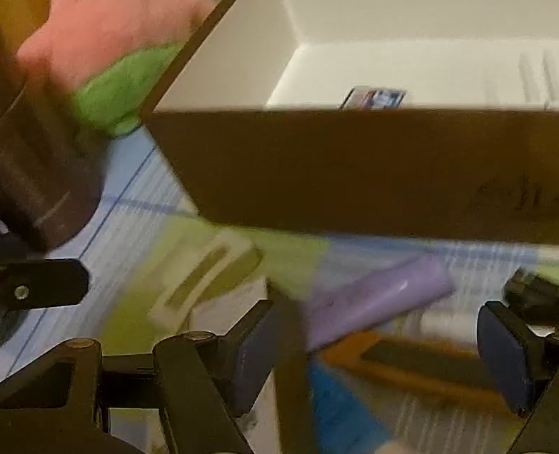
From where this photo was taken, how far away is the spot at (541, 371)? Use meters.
~0.088 meters.
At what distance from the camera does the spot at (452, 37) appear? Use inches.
~18.9 inches.
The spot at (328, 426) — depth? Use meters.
~0.280 meters.
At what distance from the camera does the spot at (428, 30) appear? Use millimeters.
~482 millimeters.
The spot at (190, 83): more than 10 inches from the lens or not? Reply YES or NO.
YES.
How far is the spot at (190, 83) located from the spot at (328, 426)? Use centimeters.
~26.7 centimeters.
